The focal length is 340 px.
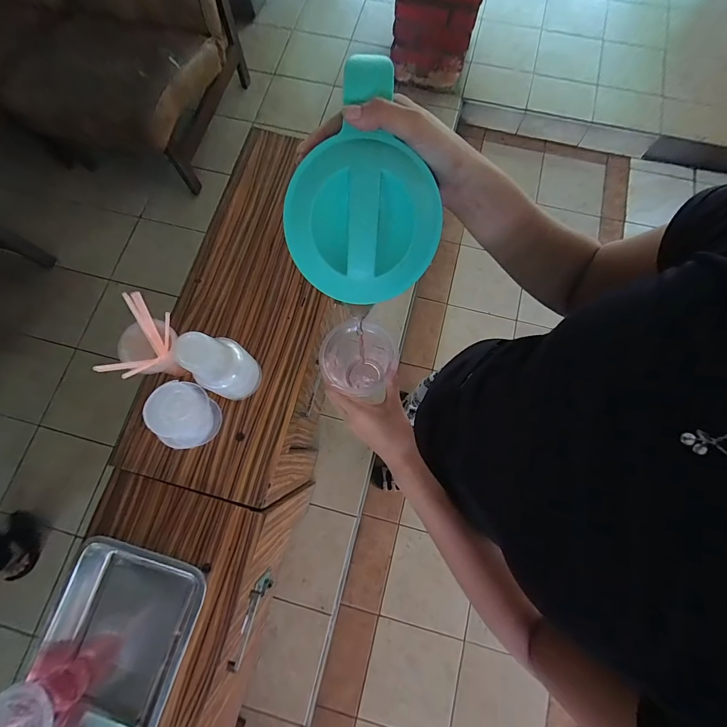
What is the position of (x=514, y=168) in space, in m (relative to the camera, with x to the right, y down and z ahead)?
(0.724, -0.938, 1.649)

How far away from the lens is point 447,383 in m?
0.428

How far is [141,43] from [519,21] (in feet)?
5.797

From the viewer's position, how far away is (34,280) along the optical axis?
1306 millimetres

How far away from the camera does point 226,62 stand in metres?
1.353

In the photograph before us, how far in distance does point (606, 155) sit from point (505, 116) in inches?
20.45

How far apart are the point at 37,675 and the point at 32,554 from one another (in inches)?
33.82

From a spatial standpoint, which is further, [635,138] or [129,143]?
[635,138]

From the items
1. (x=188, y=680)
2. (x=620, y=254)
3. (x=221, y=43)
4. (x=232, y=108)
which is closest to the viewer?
(x=620, y=254)

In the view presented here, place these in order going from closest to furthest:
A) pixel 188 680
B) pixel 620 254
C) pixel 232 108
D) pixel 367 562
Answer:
1. pixel 620 254
2. pixel 188 680
3. pixel 367 562
4. pixel 232 108

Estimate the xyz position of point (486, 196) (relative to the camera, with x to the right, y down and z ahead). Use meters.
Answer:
(0.100, -0.136, 0.278)

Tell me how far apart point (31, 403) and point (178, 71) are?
1286 mm

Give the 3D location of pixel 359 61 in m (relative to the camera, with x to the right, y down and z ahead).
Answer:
(-0.003, -0.207, 0.235)

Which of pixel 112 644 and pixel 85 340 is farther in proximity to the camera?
pixel 85 340

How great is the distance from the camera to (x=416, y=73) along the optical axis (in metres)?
1.493

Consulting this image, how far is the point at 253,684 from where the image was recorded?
3.324 feet

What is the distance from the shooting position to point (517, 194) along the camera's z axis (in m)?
0.286

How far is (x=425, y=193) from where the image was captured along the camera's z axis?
0.832ft

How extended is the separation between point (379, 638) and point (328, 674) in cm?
18.7

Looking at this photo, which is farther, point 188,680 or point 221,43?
point 221,43

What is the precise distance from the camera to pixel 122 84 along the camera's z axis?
1102mm

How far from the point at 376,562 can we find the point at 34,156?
2211 mm

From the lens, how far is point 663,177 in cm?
159.3
